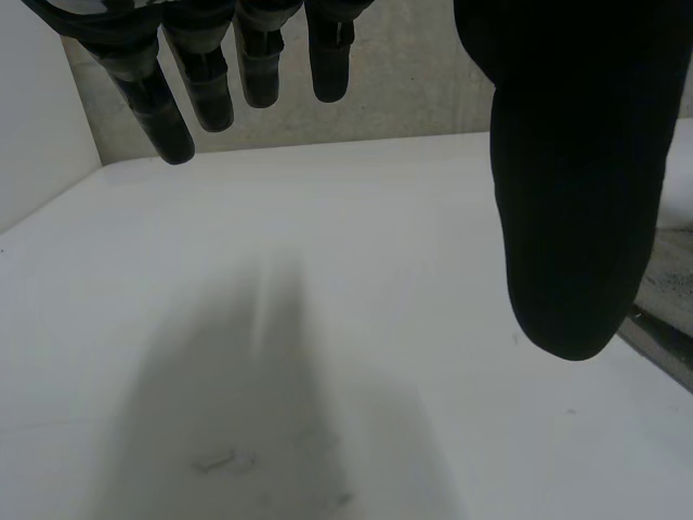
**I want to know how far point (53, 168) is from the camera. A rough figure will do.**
I'd say 51 centimeters.

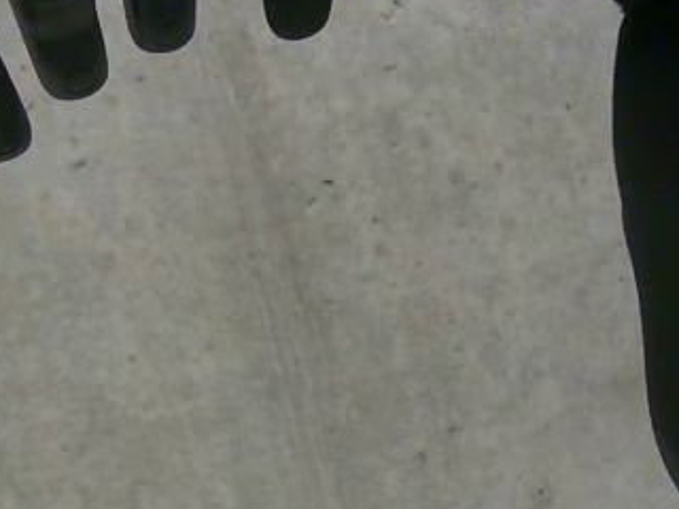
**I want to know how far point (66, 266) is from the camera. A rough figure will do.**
I'd say 70 centimeters.

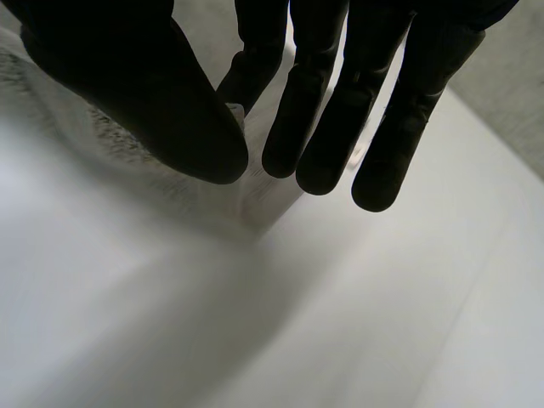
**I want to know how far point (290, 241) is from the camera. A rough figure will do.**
I'd say 28 centimeters.

